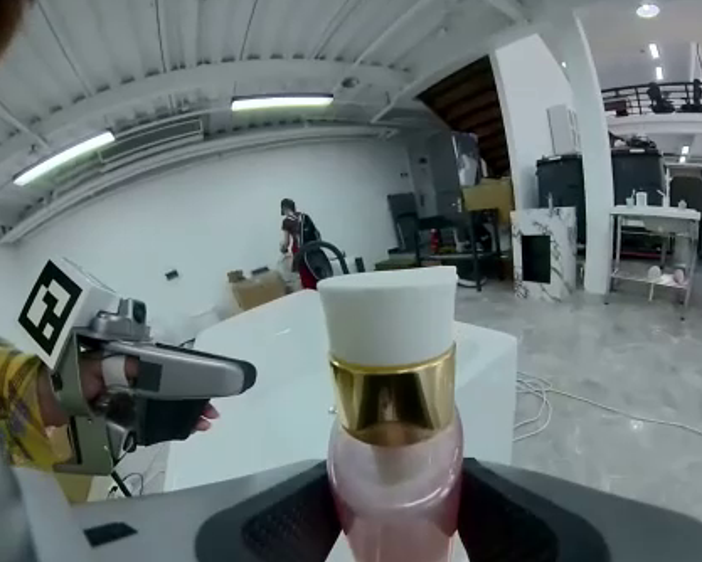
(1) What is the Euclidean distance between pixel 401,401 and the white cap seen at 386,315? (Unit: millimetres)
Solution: about 21 mm
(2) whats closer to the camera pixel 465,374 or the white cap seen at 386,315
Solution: the white cap seen at 386,315
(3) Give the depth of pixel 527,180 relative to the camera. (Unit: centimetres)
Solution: about 242 cm
